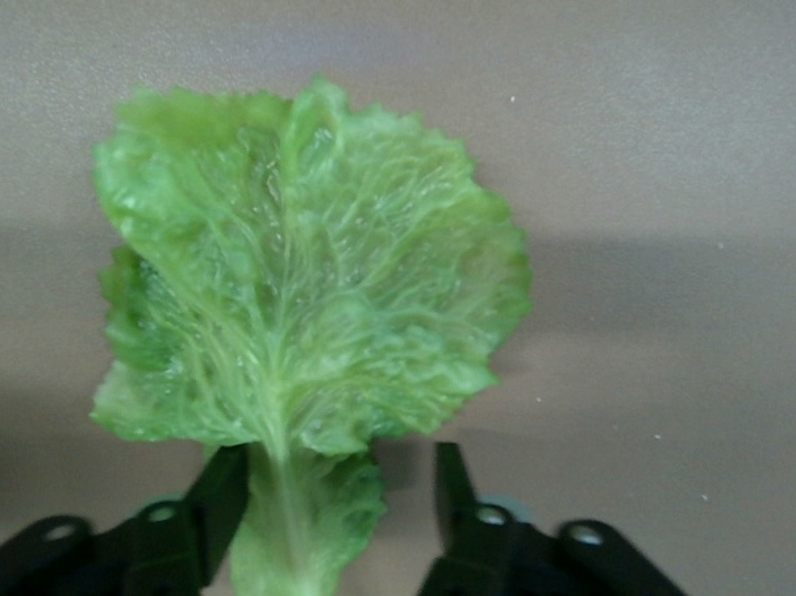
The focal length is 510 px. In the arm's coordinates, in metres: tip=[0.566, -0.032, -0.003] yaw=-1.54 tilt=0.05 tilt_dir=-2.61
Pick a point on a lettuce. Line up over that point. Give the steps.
Lettuce: at (315, 286)
Where the gripper would land: (344, 467)
Offset right in the image ≈ -0.004 m
Offset up in the image ≈ 0.065 m
Image right, in the arm's axes = (cos(yaw), sin(yaw)) = (cos(-1.54), sin(-1.54)) = (0.031, -1.000)
Image up, in the arm's axes = (-sin(yaw), cos(yaw)) = (1.000, 0.031)
Move = offset right × image right + offset up × image up = -0.004 × (0.031, -1.000) + 0.065 × (1.000, 0.031) = (0.065, 0.006) m
New position = tip + move = (0.566, -0.032) + (0.065, 0.006) = (0.631, -0.026) m
Distance to move = √(0.065² + 0.006²) = 0.065 m
Lined up to begin with (within 0.02 m)? 0.065 ≥ 0.02, so no
